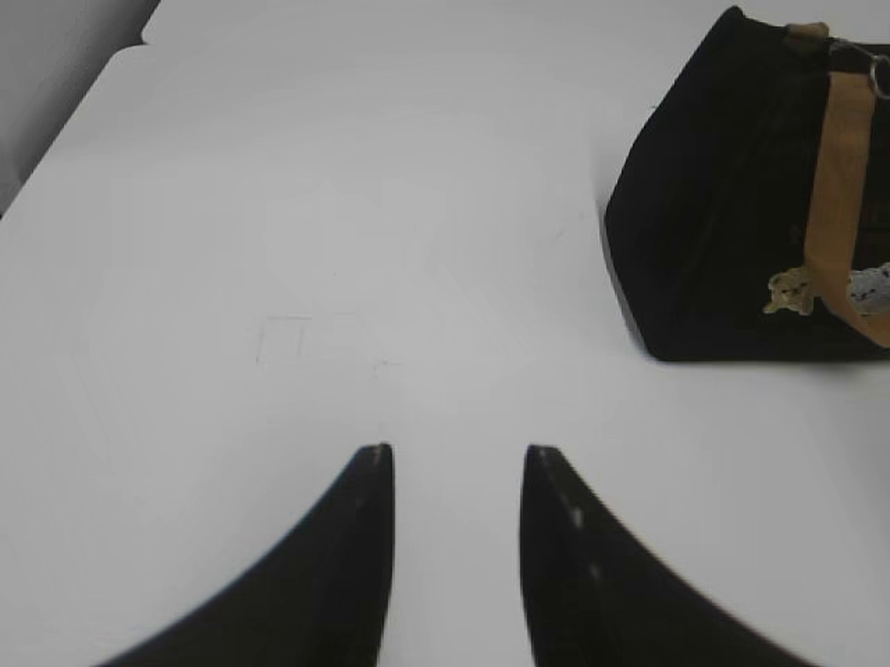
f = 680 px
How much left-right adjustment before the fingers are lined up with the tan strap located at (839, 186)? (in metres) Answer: 0.205 m right, roughly.
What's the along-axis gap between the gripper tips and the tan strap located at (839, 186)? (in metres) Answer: I'd say 0.265 m.
